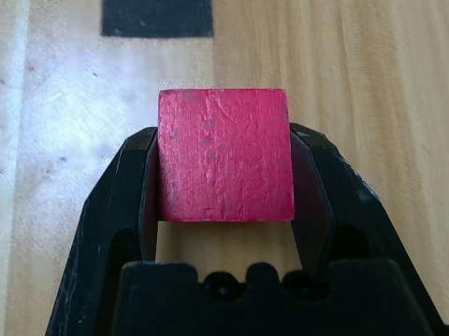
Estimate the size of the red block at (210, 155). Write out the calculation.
Actual size ≈ 3.8 cm
Endpoints: (159, 156), (290, 154)
Apparent size = √((290 - 159)² + (156 - 154)²) = 131 px
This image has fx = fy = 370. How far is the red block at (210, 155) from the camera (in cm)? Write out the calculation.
Depth = focal length · actual size / apparent size = 370 · 3.8 / 131 = 10.7 cm
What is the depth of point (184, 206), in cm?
10.5
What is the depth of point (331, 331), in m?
0.053
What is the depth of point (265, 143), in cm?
10.8
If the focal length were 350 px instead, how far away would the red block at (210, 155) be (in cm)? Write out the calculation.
Depth = focal length · actual size / apparent size = 350 · 3.8 / 131 = 10.2 cm
